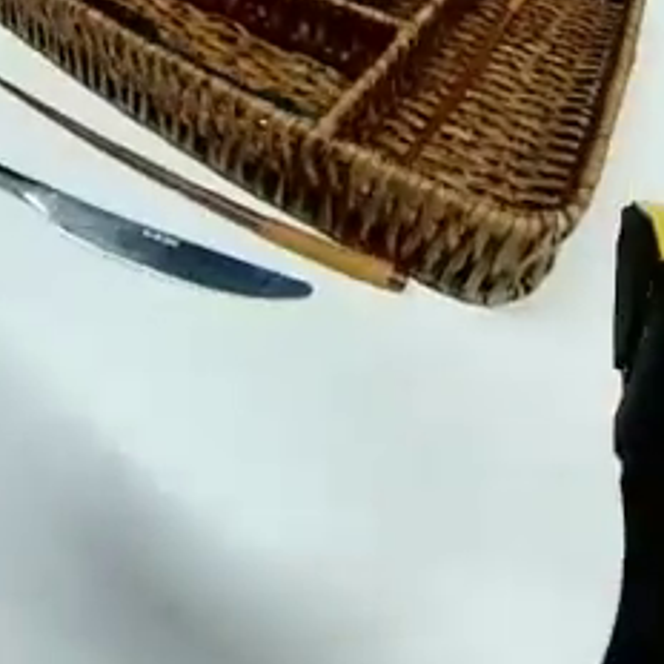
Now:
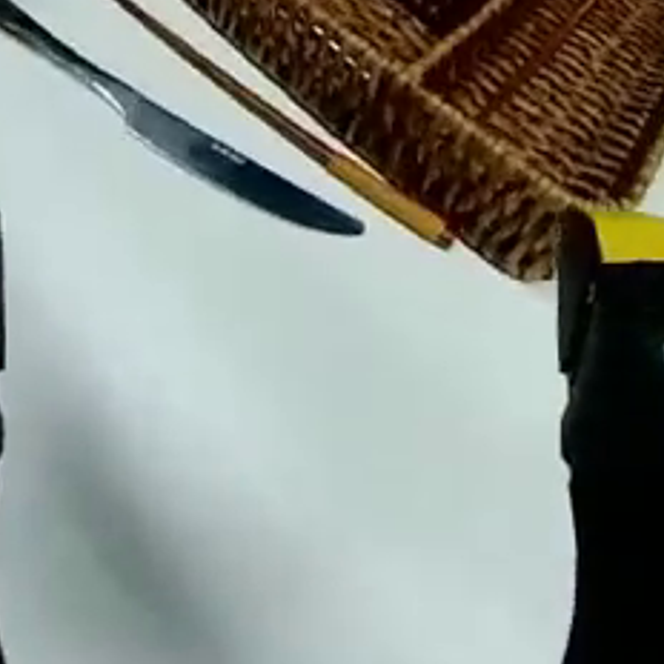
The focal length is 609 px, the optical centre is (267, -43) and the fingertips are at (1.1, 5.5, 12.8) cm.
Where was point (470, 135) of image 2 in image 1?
[392, 178]
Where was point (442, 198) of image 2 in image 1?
[384, 242]
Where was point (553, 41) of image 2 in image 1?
[477, 62]
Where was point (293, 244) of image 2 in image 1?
[237, 316]
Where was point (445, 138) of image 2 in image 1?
[369, 184]
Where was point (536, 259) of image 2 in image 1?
[496, 282]
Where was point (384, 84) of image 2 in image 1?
[297, 143]
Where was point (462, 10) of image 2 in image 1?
[370, 52]
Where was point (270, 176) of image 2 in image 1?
[205, 253]
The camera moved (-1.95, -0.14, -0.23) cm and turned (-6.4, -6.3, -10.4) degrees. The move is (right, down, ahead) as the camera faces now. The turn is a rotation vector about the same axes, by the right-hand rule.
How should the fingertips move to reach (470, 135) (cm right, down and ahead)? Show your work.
Same point in image 1: (392, 178)
Lens distortion: too large to triangulate
Depth by eye ≈ 19.5 cm
Right of the camera ≈ 7.0 cm
Down from the camera ≈ 6.1 cm
From the fingertips = (right, down, depth) - fingertips = (7.0, 6.1, 19.5) - (1.1, 5.5, 12.8) = (5.9, 0.6, 6.7) cm
Would the fingertips close on that exact spot? no
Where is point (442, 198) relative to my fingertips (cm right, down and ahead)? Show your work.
Same point in image 1: (384, 242)
Lens distortion: too large to triangulate
Depth by eye ≈ 21.5 cm
Right of the camera ≈ 6.7 cm
Down from the camera ≈ 9.3 cm
From the fingertips = (right, down, depth) - fingertips = (6.7, 9.3, 21.5) - (1.1, 5.5, 12.8) = (5.6, 3.8, 8.7) cm
Would the fingertips close on that exact spot? no
